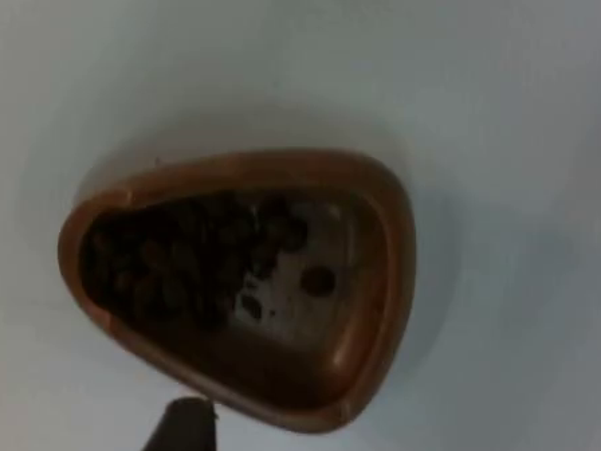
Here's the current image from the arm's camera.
(1) The bowl @ 303,368 — how wide is it in reality in millimeters? Tell me briefly.
Solution: A gripper closing on the bowl @ 303,368 needs an opening of about 90 mm.
(2) Where along the depth axis is the bowl @ 303,368, counting from the camera in millimeters? Tell me briefly.
Solution: The z-distance from the camera to the bowl @ 303,368 is 232 mm.
